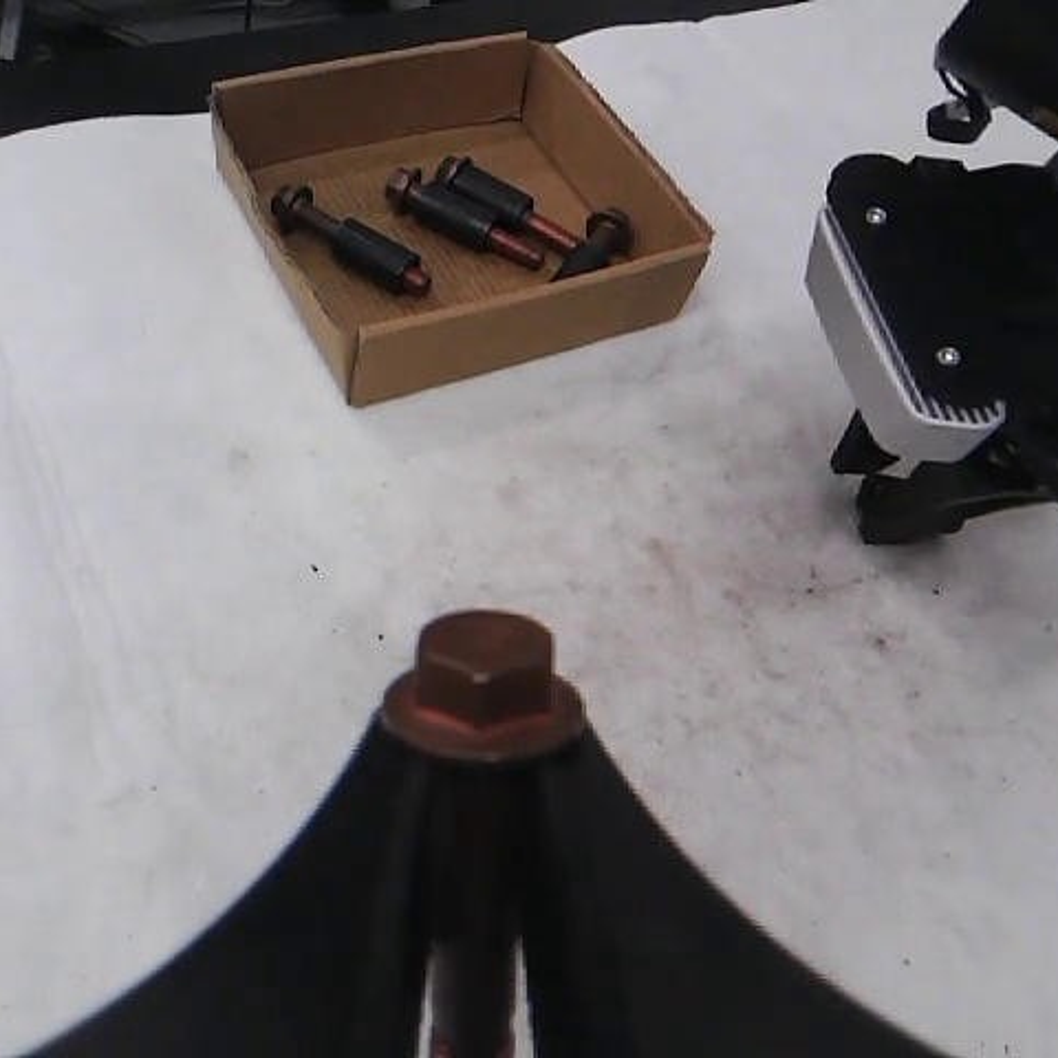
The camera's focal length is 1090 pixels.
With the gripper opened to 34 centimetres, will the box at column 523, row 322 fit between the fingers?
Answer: Yes.
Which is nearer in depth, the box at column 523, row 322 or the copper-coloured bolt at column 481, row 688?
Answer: The copper-coloured bolt.
